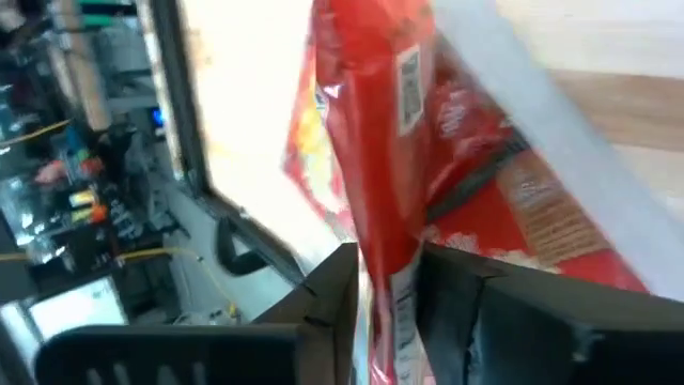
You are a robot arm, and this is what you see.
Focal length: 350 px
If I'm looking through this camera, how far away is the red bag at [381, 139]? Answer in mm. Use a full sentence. The range from the camera to the red bag at [381, 139] is 83 mm.
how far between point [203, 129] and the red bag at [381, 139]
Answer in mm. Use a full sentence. The direct distance between point [203, 129] and the red bag at [381, 139] works out to 508 mm.
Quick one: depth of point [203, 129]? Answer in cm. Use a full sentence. The distance between the lens and point [203, 129] is 52.9 cm.
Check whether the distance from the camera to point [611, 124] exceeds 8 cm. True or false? true
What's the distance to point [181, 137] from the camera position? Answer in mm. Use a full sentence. Along the camera's viewing axis, point [181, 137] is 528 mm out.
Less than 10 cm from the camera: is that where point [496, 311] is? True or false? true
